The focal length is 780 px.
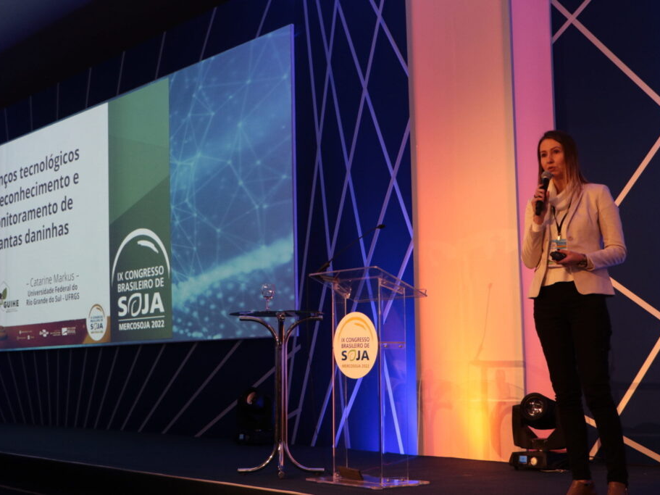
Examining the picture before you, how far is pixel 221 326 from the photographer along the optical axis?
5445 mm

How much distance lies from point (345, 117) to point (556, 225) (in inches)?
101

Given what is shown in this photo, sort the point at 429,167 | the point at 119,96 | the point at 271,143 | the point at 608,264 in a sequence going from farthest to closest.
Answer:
the point at 119,96
the point at 271,143
the point at 429,167
the point at 608,264

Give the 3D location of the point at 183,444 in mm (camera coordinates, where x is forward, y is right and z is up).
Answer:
(5044, -945, -1273)

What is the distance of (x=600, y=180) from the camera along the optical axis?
12.6ft

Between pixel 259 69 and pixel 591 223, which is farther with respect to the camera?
pixel 259 69

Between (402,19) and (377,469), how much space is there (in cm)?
269

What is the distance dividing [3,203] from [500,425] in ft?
18.2

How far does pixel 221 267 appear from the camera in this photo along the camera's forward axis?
216 inches

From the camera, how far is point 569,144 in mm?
2583

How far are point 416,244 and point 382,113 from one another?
852 mm

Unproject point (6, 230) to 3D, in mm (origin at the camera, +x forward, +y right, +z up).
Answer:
(7482, -3114, 160)

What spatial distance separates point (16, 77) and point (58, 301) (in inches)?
95.3

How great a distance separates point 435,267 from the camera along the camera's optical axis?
4369mm

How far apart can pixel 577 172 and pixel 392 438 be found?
1407mm

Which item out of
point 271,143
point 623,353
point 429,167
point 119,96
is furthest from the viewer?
point 119,96

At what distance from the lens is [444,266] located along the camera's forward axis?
14.2 ft

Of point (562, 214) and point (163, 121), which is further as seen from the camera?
point (163, 121)

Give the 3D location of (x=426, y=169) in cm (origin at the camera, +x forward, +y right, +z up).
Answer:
(444, 55, 44)

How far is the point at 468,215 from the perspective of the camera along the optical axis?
167 inches

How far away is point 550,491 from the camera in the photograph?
2865 millimetres

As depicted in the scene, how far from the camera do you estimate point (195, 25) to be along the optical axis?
610 centimetres

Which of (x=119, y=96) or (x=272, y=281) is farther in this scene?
(x=119, y=96)
